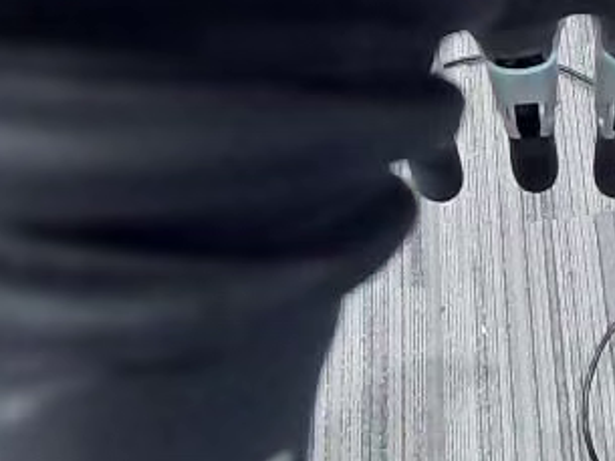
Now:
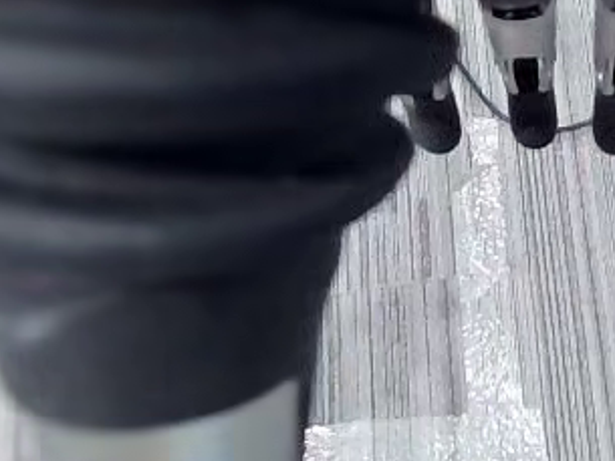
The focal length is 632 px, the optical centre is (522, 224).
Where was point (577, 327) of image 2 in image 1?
hidden
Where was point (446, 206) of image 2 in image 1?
hidden
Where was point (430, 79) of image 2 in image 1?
on the gripper
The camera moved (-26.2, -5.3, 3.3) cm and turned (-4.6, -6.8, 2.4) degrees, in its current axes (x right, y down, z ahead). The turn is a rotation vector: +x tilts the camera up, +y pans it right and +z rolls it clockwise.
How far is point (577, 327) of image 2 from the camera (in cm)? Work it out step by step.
In image 1: hidden, so can't triangulate
Depth ≈ 64.7 cm
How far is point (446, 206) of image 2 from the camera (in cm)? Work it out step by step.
In image 1: hidden, so can't triangulate
Depth ≈ 69.2 cm
